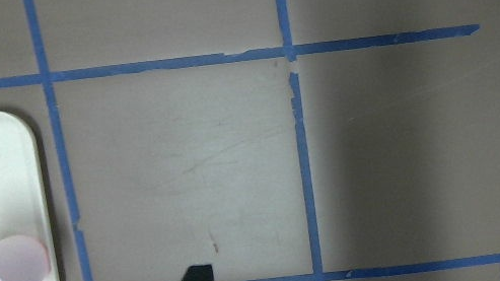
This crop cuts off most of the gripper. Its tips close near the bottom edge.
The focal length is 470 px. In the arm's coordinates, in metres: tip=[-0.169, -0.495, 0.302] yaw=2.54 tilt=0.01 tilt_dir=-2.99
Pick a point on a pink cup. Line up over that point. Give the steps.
Pink cup: at (19, 258)
Where the gripper would land: (331, 127)
Error right in the picture ≈ -0.298 m
Error up in the picture ≈ -0.112 m
Picture right, in the arm's axes = (cos(yaw), sin(yaw)) = (cos(2.54), sin(2.54)) = (-0.824, 0.566)
Picture up, in the arm's axes = (-sin(yaw), cos(yaw)) = (-0.566, -0.824)
Move = error right × picture right + error up × picture up = -0.298 × (-0.824, 0.566) + (-0.112) × (-0.566, -0.824) = (0.309, -0.076) m
Goal = tip + move = (-0.169, -0.495) + (0.309, -0.076) = (0.140, -0.571) m
Distance to move = √(0.309² + (-0.076)²) = 0.318 m
Lined up already (within 0.02 m)? 0.318 ≥ 0.02, so no
